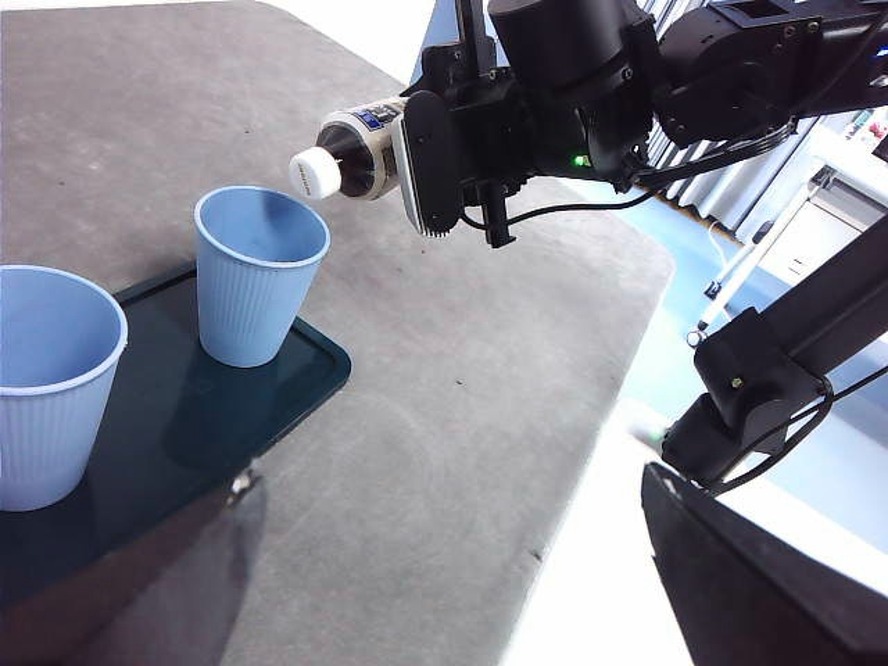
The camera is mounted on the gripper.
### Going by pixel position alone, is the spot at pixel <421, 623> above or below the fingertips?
below

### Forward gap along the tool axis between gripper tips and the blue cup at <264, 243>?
about 35.7cm

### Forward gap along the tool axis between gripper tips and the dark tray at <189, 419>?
about 26.7cm

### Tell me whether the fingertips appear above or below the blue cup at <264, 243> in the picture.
below

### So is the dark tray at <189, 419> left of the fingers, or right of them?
left

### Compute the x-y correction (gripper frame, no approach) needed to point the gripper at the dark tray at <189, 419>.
left 17.6cm, down 12.9cm

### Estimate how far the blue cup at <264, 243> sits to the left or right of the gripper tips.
left 14.2cm

